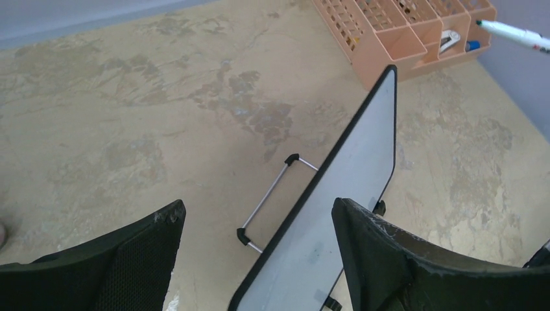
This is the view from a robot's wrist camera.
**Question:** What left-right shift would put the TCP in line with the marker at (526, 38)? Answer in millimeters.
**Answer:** Something like 180 millimeters to the right.

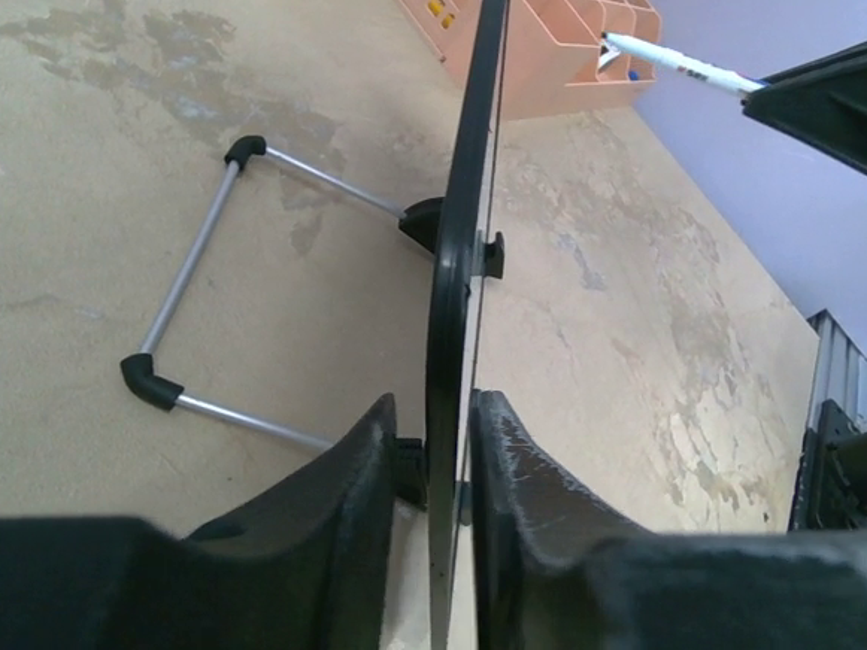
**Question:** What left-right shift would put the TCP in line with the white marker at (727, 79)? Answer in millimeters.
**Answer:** Something like 129 millimeters to the right.

